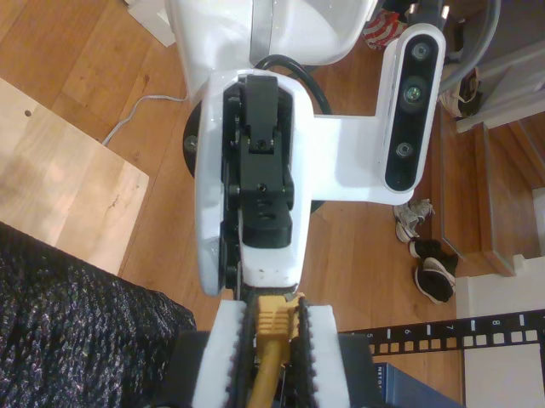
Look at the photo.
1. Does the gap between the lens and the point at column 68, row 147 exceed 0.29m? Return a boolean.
true
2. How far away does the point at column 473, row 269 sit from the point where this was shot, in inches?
127.8in
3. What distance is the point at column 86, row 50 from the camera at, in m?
1.597m
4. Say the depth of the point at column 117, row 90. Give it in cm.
165.7cm
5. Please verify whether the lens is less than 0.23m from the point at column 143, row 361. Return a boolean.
false
